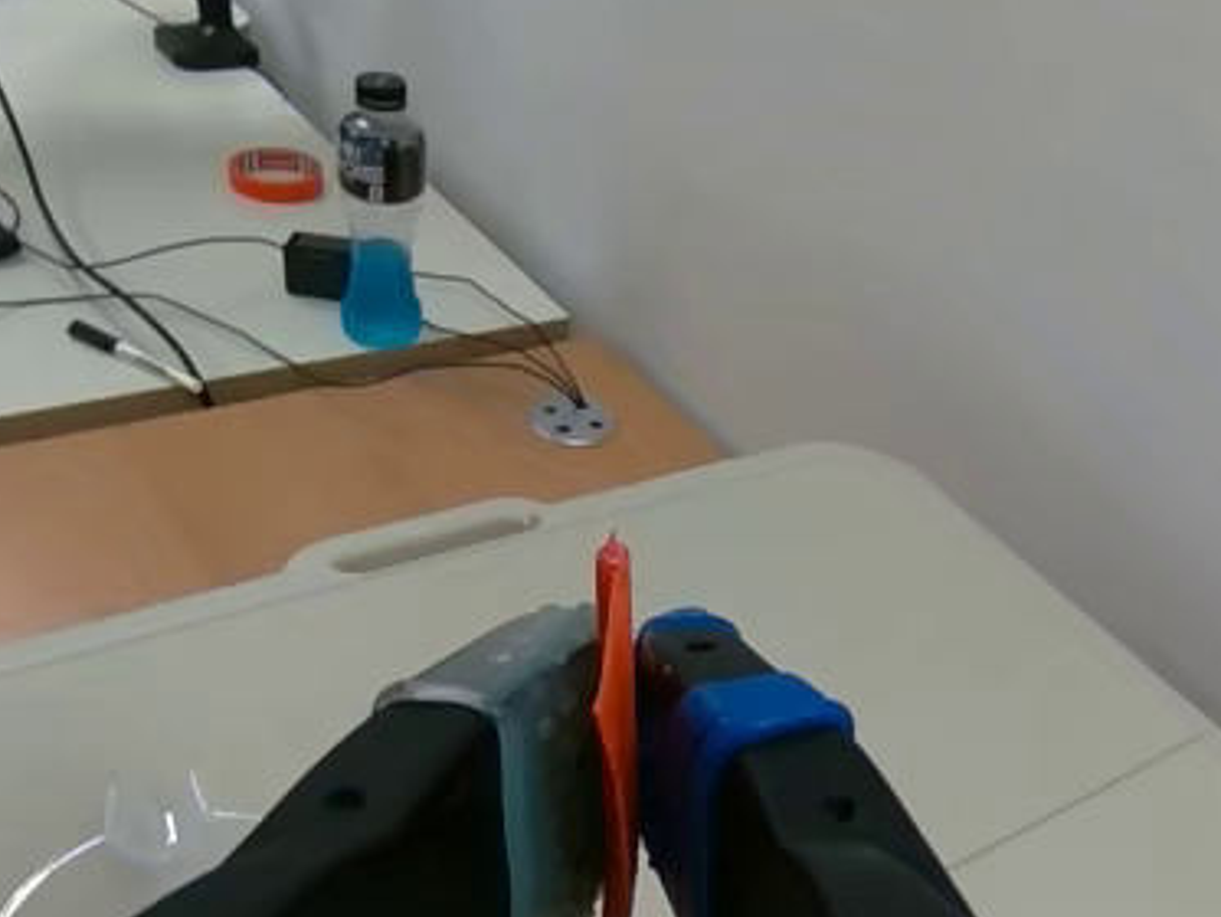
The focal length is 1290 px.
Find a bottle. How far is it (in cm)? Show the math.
Position in the image: (381, 139)
Endpoints: (381, 73), (381, 348)
Size in pixels = 348 − 73 = 275 px
Physical size ≈ 22.6 cm
Distance from the camera = focal length × physical size ÷ size in pixels = 1290 × 22.6 ÷ 275 = 106.0 cm
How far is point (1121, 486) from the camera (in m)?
0.78
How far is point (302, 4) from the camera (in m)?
1.52
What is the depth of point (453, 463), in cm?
102.6
